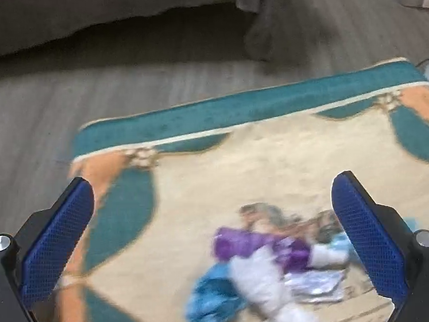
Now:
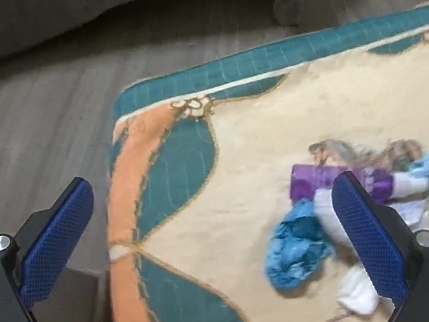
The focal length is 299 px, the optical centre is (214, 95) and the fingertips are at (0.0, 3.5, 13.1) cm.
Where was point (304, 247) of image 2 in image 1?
[219, 301]
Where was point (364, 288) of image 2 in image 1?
out of view
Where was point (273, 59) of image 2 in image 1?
[222, 116]
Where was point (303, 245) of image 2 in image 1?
[218, 300]
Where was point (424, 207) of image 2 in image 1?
[342, 276]
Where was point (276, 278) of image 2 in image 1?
out of view
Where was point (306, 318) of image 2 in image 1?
out of view
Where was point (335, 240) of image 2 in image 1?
[248, 299]
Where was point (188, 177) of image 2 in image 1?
[131, 223]
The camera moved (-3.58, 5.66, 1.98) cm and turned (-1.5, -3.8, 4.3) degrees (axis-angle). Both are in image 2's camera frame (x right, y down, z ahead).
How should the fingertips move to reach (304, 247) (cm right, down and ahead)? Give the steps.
In image 1: (219, 301)
Lens distortion: too large to triangulate
Depth ≈ 18.9 cm
Right of the camera ≈ 6.5 cm
Down from the camera ≈ 11.0 cm
Offset = (right, down, depth) − fingertips = (6.5, 11.0, 18.9) − (0.0, 3.5, 13.1) = (6.5, 7.5, 5.8) cm
If I closed now, would that point be between the fingertips? no
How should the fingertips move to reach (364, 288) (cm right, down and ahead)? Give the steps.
In image 1: out of view, so can't triangulate
Depth ≈ 17.2 cm
Right of the camera ≈ 11.6 cm
Down from the camera ≈ 14.8 cm
Offset = (right, down, depth) − fingertips = (11.6, 14.8, 17.2) − (0.0, 3.5, 13.1) = (11.6, 11.3, 4.1) cm
If I closed now, would that point be between the fingertips? no
